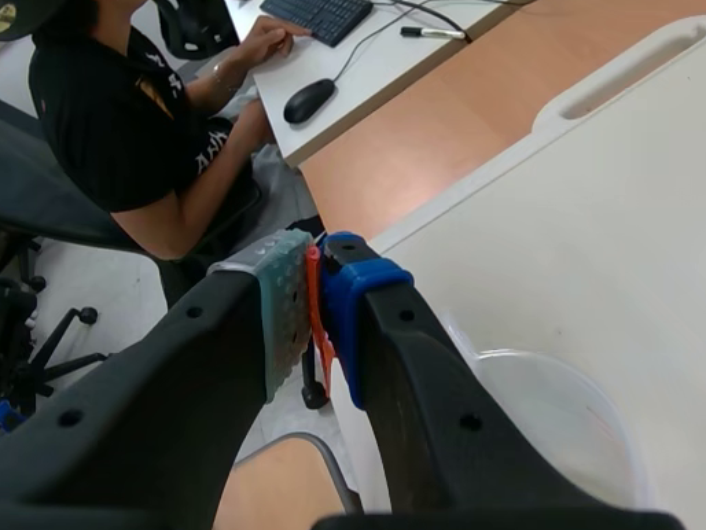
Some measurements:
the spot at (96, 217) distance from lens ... 41.3in.
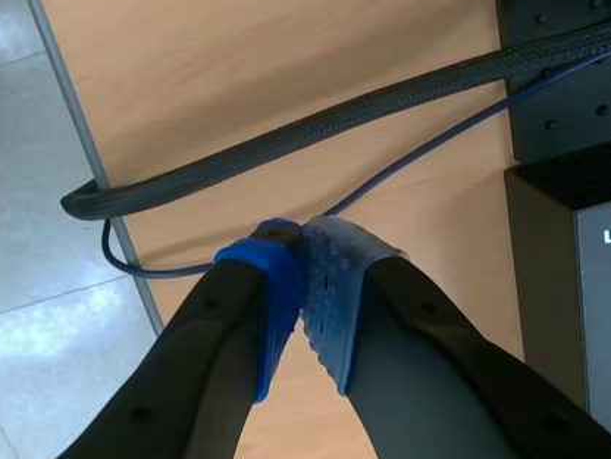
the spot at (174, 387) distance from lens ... 2.8in.
